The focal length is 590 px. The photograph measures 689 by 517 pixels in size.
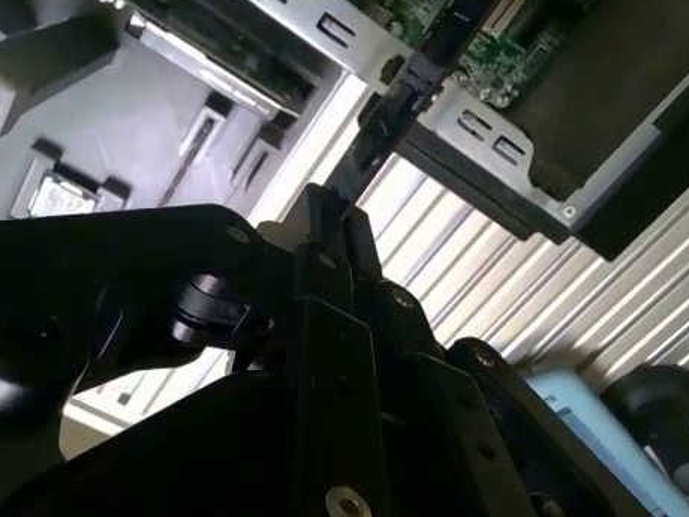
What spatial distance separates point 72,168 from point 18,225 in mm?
307

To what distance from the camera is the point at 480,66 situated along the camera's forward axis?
338mm

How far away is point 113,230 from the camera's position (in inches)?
3.64

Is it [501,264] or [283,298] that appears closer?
[283,298]

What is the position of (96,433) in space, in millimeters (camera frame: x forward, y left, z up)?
(474, 202, -143)

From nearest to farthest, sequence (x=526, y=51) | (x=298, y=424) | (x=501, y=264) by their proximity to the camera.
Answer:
(x=298, y=424)
(x=526, y=51)
(x=501, y=264)

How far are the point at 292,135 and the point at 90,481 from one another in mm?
320

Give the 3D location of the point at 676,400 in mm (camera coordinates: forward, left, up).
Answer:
(467, -253, -108)

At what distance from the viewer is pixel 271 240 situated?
0.400 ft

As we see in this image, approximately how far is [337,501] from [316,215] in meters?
0.085

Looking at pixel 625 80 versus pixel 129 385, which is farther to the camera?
pixel 129 385

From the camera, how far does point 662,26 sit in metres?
0.265

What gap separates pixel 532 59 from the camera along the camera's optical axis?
336mm

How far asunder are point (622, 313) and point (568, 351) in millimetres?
47

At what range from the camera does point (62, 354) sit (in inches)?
2.70

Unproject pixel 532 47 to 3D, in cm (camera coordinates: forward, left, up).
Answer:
(33.3, -10.5, 11.8)

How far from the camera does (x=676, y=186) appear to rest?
207 mm

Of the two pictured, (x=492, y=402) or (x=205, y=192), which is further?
(x=205, y=192)

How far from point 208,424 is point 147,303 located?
26mm

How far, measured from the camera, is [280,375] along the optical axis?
0.090m

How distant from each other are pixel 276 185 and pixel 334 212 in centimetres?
24.4

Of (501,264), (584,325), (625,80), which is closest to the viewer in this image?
(625,80)

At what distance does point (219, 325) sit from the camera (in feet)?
0.344
